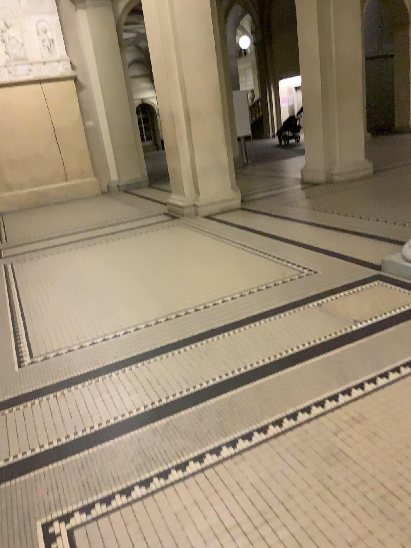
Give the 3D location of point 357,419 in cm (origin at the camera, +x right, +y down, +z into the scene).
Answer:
(68, 67, 203)

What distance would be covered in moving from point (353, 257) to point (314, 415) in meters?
2.34

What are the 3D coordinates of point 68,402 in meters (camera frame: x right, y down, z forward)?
(-0.74, 0.73, 2.48)

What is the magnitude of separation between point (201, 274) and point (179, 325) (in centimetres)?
106

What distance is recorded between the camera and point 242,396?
2.31 m

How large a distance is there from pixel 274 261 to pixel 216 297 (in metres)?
0.91

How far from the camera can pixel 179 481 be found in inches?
71.7

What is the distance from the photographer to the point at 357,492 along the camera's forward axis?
165cm

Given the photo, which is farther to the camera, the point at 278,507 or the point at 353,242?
the point at 353,242

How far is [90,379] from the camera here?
269 cm

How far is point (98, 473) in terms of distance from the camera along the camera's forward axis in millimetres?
1920

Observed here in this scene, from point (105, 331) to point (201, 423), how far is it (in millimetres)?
1402

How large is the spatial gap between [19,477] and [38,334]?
1607 millimetres

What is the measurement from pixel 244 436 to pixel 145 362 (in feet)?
3.17

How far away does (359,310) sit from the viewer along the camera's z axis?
305cm

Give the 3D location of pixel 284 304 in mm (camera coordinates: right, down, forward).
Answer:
(587, 263, 3332)

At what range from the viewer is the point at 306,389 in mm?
2291

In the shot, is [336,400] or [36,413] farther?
[36,413]

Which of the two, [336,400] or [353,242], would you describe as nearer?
[336,400]

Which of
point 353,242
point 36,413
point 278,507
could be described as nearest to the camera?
point 278,507

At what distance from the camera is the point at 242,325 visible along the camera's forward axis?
3096mm

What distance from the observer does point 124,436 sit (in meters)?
2.13

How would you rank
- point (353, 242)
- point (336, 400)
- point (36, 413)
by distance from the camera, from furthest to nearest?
point (353, 242)
point (36, 413)
point (336, 400)
